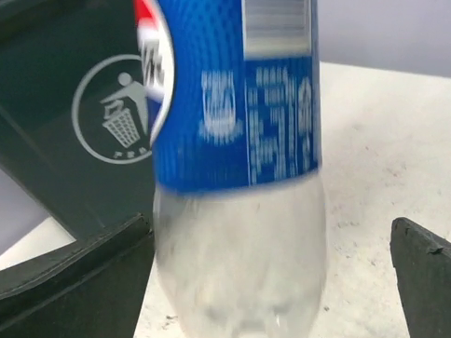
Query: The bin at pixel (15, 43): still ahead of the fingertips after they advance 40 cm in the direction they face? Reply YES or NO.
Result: NO
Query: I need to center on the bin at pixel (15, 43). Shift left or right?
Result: Left
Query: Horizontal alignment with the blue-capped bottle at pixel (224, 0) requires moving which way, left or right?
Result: Left
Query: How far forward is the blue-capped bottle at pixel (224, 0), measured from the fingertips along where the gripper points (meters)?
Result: 0.020 m
